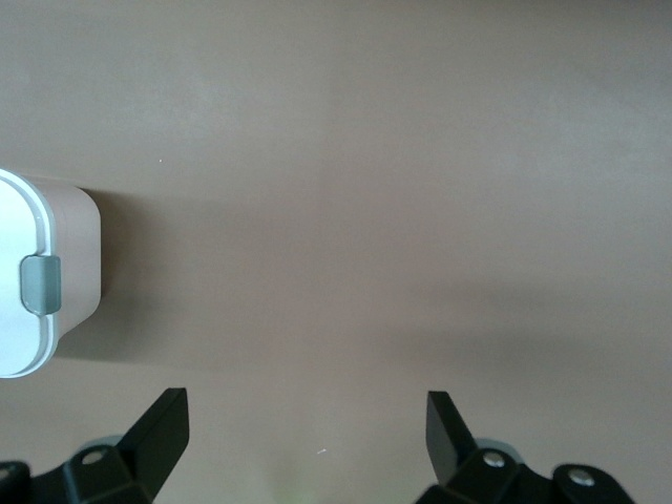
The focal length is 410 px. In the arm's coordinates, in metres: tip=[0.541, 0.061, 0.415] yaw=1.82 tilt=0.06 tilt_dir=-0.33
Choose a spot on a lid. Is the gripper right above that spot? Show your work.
Lid: pixel (28, 261)
Where the gripper would land: (337, 248)
Error right in the image ≈ -0.318 m
Error up in the image ≈ 0.013 m (as if seen from straight overhead; perspective puts the point's pixel below the landing spot)
Image right, in the arm's axes = (cos(yaw), sin(yaw)) = (cos(1.82), sin(1.82)) = (-0.247, 0.969)
Image up, in the arm's axes = (-sin(yaw), cos(yaw)) = (-0.969, -0.247)
Move = error right · image right + error up · image up = -0.318 · (-0.247, 0.969) + 0.013 · (-0.969, -0.247) = (0.066, -0.311) m
New position = tip + move = (0.541, 0.061) + (0.066, -0.311) = (0.607, -0.250) m
Distance to move = √(0.066² + (-0.311)²) = 0.318 m
Lined up (within 0.02 m)? 0.318 ≥ 0.02, so no
